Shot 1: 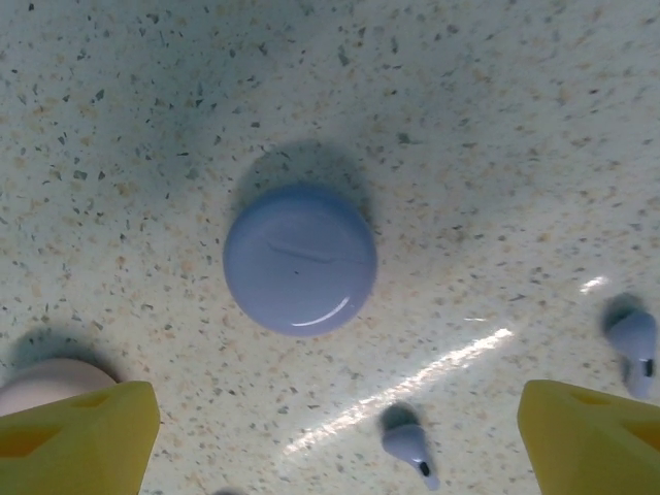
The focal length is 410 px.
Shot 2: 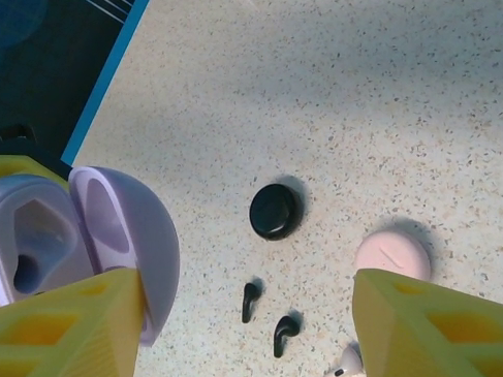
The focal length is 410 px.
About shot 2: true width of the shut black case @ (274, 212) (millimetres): 45
